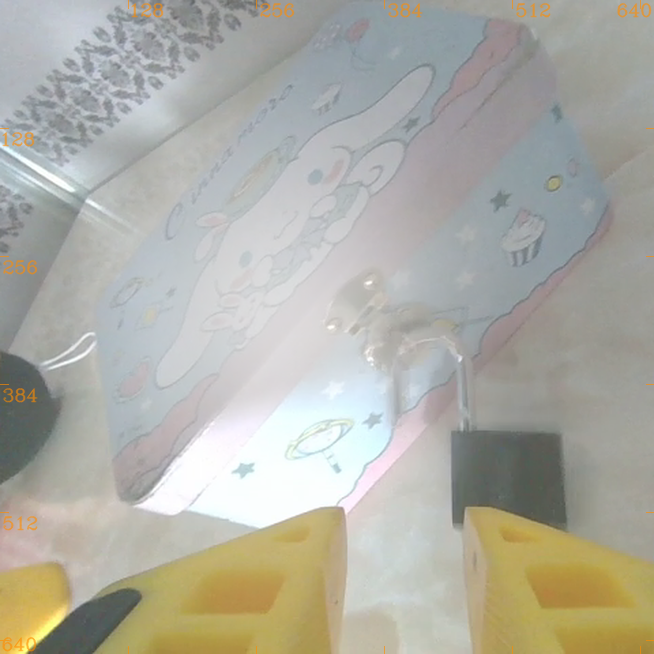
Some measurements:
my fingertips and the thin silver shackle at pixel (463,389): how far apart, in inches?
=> I estimate 3.0 in.
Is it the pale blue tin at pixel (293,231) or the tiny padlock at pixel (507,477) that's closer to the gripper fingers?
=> The tiny padlock is the closer one.
